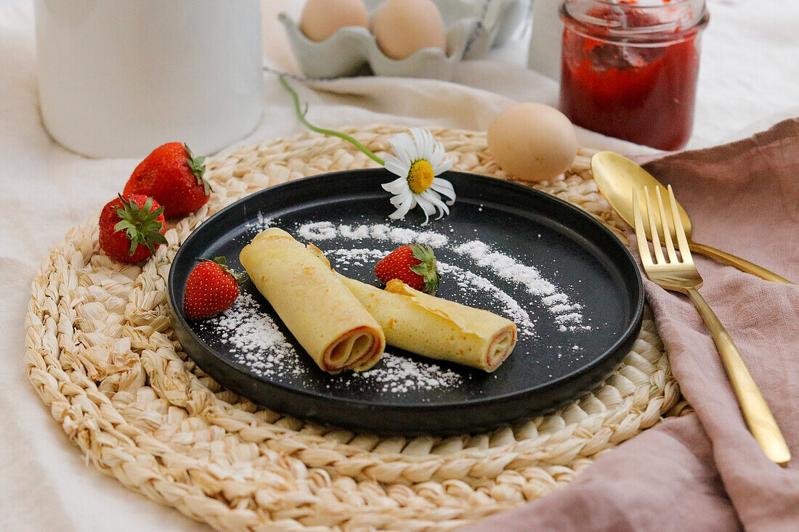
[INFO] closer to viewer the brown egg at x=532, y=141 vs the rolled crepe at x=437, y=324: the rolled crepe
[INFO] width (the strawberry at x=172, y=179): 0.04 meters
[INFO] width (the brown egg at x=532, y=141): 0.04 meters
